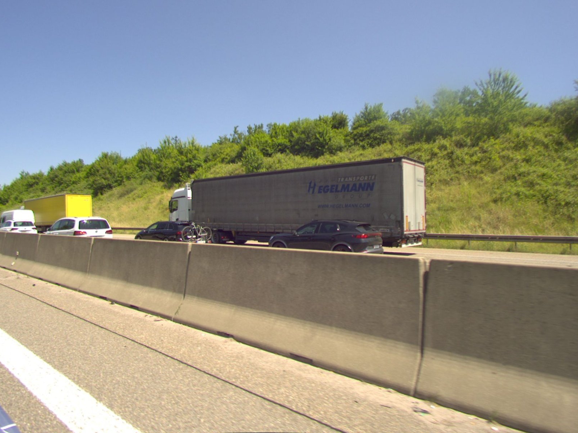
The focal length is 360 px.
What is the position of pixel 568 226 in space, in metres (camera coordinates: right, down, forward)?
(14.32, 0.49, 19.56)

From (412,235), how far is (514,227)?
418 inches

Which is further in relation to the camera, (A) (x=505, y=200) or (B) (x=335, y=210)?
(A) (x=505, y=200)

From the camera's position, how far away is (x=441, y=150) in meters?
31.7

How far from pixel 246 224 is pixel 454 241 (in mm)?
11060

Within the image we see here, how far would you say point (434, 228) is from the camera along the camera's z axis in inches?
608

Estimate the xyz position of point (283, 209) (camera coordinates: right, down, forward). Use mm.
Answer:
(-328, -333, 17903)

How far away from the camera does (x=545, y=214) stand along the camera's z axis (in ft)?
68.9

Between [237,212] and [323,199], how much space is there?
5638 millimetres

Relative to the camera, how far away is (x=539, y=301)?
2.78m

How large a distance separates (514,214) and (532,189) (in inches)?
108

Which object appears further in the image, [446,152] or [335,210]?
[446,152]

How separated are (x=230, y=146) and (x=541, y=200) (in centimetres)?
4341

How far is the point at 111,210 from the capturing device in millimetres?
57310

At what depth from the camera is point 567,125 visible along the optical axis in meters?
27.5

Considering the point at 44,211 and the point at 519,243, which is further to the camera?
the point at 44,211

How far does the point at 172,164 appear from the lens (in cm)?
6017

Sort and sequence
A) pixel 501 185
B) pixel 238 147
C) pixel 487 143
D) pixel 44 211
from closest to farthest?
pixel 501 185 → pixel 487 143 → pixel 44 211 → pixel 238 147

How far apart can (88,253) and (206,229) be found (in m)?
10.3

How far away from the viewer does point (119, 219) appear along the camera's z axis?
49845 mm

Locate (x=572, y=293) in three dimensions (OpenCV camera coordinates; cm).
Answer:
(201, 53, 271)

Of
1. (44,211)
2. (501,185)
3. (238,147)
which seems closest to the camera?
(501,185)

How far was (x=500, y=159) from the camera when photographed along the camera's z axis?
91.4 ft
